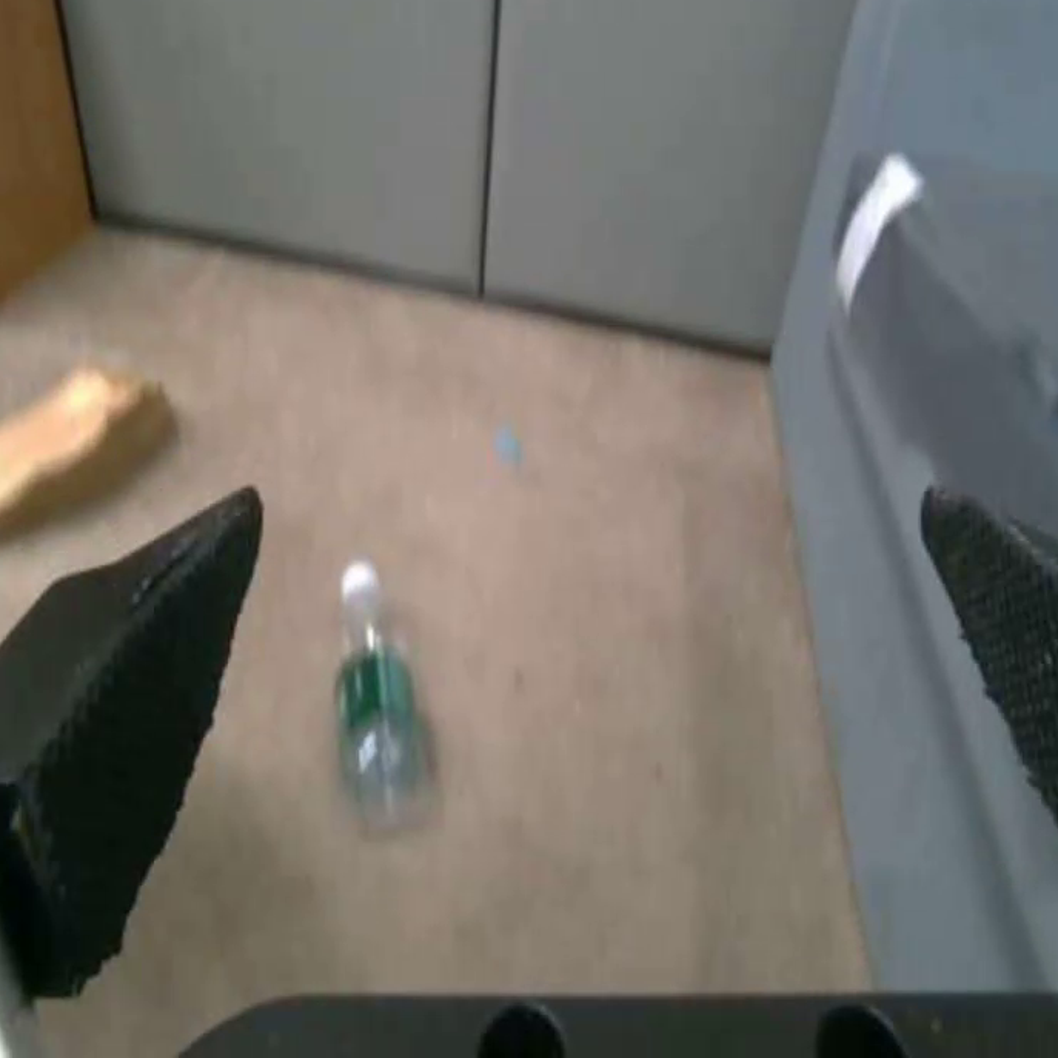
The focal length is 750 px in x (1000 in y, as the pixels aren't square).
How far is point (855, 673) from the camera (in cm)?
55.3
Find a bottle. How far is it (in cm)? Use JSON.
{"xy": [382, 732], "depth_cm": 52.2}
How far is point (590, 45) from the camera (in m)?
0.884
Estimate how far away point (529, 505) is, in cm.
77.0
